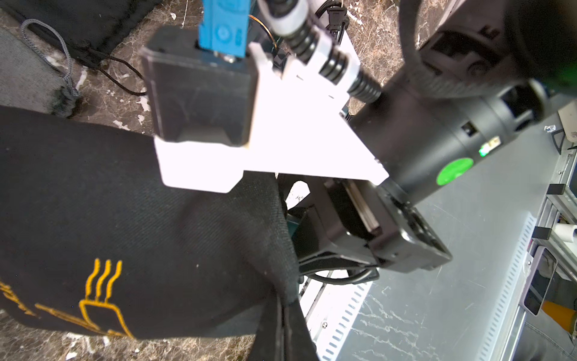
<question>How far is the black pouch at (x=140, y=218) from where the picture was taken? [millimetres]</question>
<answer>I'd estimate 104 mm.</answer>
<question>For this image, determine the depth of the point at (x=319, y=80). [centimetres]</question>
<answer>The depth is 7.5 cm.</answer>
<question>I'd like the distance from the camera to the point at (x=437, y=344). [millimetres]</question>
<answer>That's 409 mm.</answer>
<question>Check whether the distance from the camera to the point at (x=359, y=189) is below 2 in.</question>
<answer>No.</answer>
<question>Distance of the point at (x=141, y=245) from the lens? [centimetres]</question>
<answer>Depth: 10.8 cm.</answer>
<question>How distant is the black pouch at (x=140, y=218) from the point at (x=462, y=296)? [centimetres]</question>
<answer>About 60.9 cm, straight-line.</answer>
